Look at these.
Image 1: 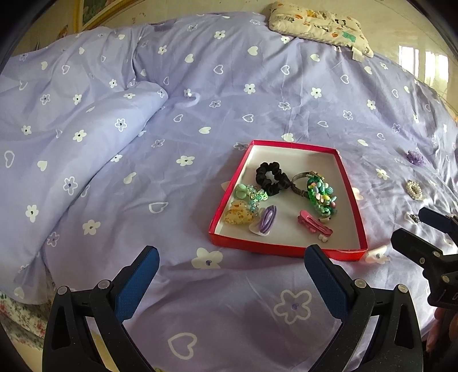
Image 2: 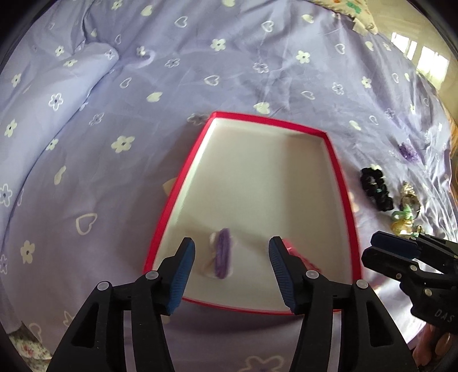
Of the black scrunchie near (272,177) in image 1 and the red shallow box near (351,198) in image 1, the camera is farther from the black scrunchie.
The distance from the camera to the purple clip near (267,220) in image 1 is 25.2 cm.
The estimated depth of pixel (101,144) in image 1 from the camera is 38.2 cm.
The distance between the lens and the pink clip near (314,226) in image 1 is 23.3 cm.
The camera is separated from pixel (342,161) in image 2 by 27.8 cm.
